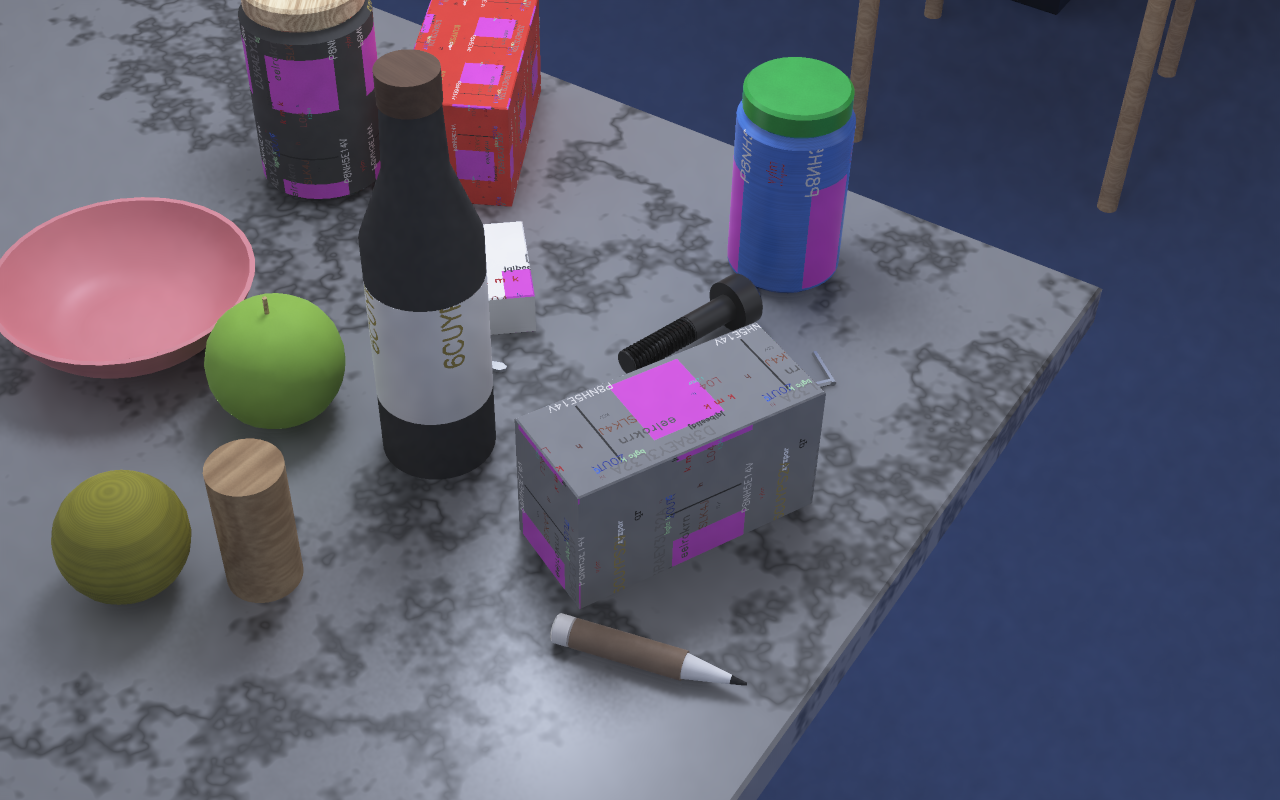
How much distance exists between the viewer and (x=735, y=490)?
2.780 ft

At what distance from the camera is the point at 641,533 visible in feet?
2.71

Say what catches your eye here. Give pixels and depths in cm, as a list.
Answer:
- cylinder (254,519): 79.8 cm
- box (486,88): 103.2 cm

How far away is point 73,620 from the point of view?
829mm

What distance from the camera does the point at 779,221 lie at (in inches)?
38.19

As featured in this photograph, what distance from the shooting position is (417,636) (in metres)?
0.83

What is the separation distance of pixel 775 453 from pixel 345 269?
0.32 metres

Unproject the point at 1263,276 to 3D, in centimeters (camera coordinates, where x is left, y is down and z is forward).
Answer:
(-84.1, -16.7, 233.5)

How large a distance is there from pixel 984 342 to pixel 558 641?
324 millimetres

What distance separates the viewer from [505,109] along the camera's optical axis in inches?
40.08

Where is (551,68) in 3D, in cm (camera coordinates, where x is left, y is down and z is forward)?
(13.6, -51.1, 267.0)

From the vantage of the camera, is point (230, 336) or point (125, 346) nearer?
point (230, 336)

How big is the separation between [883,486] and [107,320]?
0.44m

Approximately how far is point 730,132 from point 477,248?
1779 mm

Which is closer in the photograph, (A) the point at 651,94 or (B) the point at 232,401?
(B) the point at 232,401

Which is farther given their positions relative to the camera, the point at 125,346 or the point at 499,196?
the point at 499,196

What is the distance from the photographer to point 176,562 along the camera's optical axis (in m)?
0.82

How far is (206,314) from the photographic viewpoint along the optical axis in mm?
982
